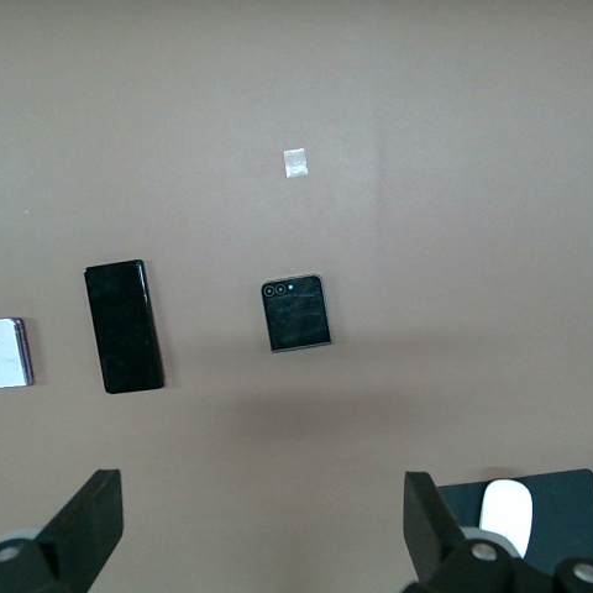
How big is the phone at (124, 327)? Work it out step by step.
Physical size ≈ 15.5 cm
Opposite edges: (113, 264), (135, 390)
Apparent size = sqrt((135 - 113)^2 + (390 - 264)^2) = 128 px
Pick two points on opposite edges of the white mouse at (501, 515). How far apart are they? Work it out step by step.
Physical size ≈ 5.9 cm
Opposite edges: (481, 512), (531, 520)
Apparent size = sqrt((531 - 481)^2 + (520 - 512)^2) = 51 px
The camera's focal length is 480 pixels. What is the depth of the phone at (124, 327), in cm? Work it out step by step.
Distance = focal length * physical size / apparent size = 480 * 15.5 / 128 = 58.1 cm
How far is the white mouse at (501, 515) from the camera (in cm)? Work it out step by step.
Distance = focal length * physical size / apparent size = 480 * 5.9 / 51 = 55.5 cm
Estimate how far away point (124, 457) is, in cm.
60.3
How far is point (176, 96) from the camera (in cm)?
54.4
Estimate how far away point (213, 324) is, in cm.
57.5
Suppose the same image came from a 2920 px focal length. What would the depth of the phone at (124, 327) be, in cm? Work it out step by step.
Distance = focal length * physical size / apparent size = 2920 * 15.5 / 128 = 353.6 cm
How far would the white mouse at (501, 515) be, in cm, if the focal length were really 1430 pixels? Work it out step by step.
Distance = focal length * physical size / apparent size = 1430 * 5.9 / 51 = 165.4 cm
